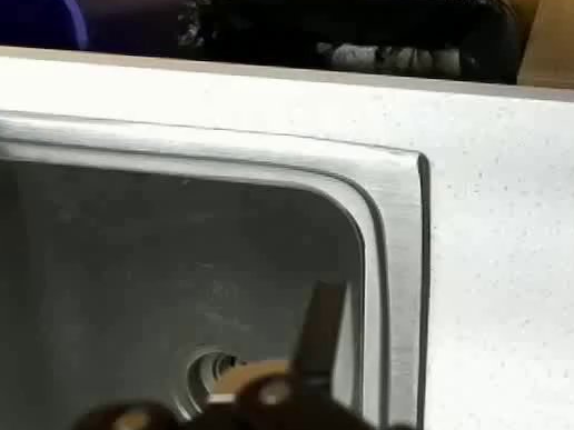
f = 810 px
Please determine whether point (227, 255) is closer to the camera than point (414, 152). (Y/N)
N.

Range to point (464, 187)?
About 55.6 cm.

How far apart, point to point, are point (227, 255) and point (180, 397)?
About 18.8 cm.

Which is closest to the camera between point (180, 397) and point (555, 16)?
Point (180, 397).

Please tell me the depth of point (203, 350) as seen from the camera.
About 85.1 cm.

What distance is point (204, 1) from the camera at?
About 94.5 cm.

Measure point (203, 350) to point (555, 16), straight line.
About 63.6 cm.

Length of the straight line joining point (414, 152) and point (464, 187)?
About 4.3 cm.

